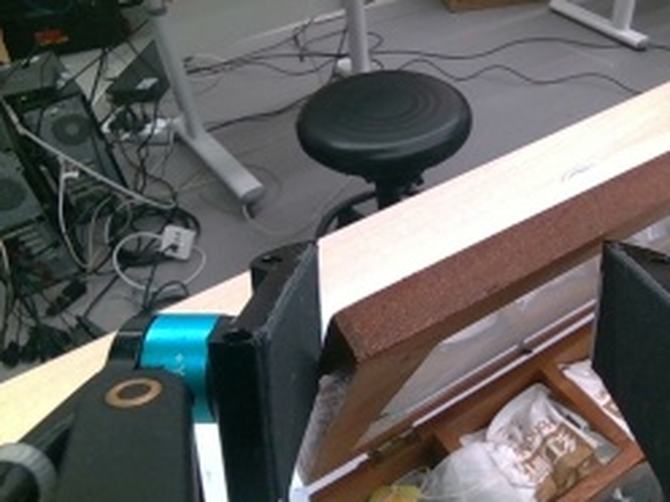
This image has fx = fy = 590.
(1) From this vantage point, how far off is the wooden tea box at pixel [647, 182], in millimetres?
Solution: 128 millimetres
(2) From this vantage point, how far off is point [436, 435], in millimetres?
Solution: 258 millimetres
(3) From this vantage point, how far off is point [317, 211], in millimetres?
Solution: 1599 millimetres
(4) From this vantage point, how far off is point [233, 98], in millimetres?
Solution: 2137 millimetres
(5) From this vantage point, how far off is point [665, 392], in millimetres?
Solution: 79 millimetres
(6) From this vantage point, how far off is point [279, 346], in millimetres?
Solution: 85 millimetres
